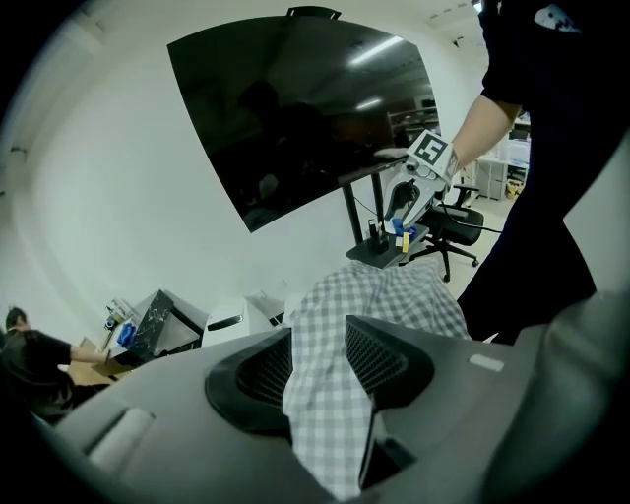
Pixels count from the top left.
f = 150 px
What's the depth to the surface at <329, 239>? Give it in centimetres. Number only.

111.2

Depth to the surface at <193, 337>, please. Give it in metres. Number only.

0.921

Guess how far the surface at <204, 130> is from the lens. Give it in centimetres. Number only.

27.6

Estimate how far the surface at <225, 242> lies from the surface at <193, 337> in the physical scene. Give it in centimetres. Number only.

92.3

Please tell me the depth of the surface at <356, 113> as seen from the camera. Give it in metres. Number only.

0.416

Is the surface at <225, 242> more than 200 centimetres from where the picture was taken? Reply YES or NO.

NO

